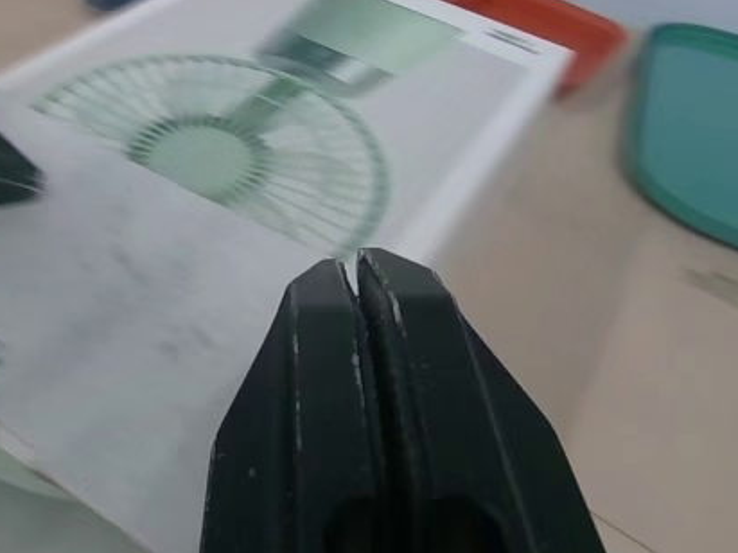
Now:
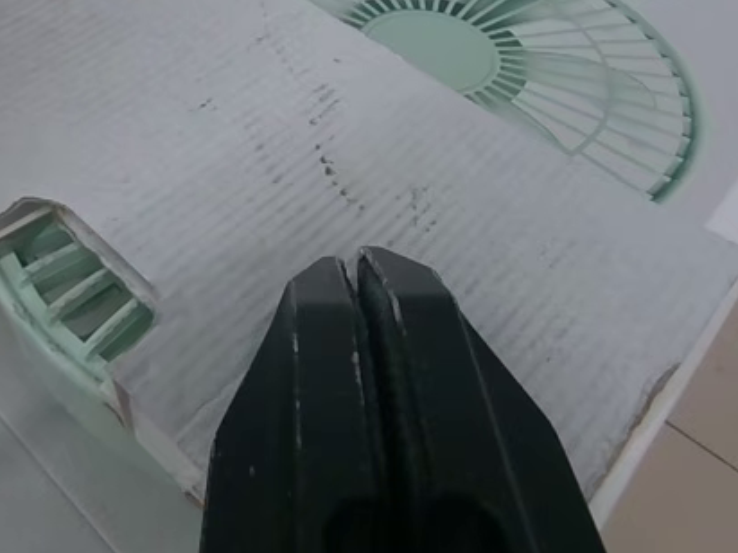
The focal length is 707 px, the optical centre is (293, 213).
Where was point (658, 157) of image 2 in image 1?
[354, 221]
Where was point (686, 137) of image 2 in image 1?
[377, 205]
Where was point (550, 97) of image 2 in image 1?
[284, 186]
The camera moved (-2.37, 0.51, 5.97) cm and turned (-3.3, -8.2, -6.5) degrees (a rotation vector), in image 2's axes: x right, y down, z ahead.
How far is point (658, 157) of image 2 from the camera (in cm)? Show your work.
In image 1: (354, 221)
Lens distortion: small
With the camera's turn undone = (354, 221) rotated by (3.3, 8.2, 6.5) degrees = (459, 193)
Shift in x = 459 - 658 = -199 px
Pixels from centre = 459 - 293 = 166 px
Depth = (focal length × move right - pixels from centre × move ahead) / shift = (707 × (-2.37) - 166 × 5.97) / (-199) = (-1675.59 - 991.02) / (-199) = -2666.61 / (-199) = 13.4 cm
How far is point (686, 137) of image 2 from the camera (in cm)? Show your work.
In image 1: (377, 205)
Lens distortion: small
With the camera's turn undone = (377, 205) rotated by (3.3, 8.2, 6.5) degrees = (485, 179)
Shift in x = 485 - 686 = -201 px
Pixels from centre = 485 - 293 = 192 px
Depth = (focal length × move right - pixels from centre × move ahead) / shift = (707 × (-2.37) - 192 × 5.97) / (-201) = (-1675.59 - 1146.24) / (-201) = -2821.83 / (-201) = 14.0 cm
